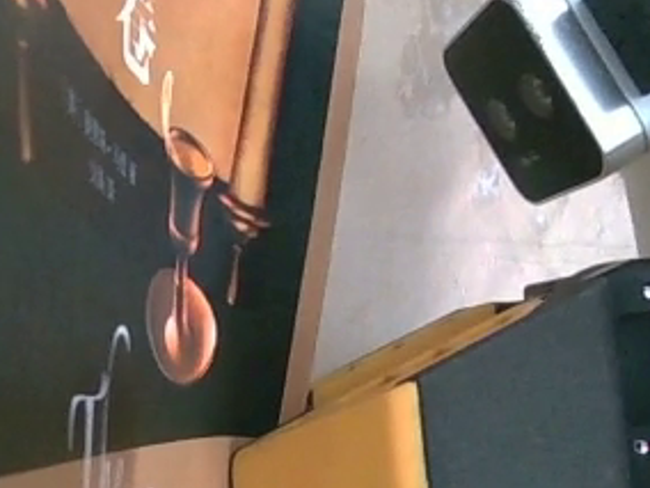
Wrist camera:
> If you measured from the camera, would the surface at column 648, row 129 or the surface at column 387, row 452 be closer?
The surface at column 387, row 452.
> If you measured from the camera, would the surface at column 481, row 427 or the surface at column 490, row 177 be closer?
The surface at column 481, row 427.
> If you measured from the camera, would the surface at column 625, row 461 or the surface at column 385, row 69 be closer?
The surface at column 625, row 461.
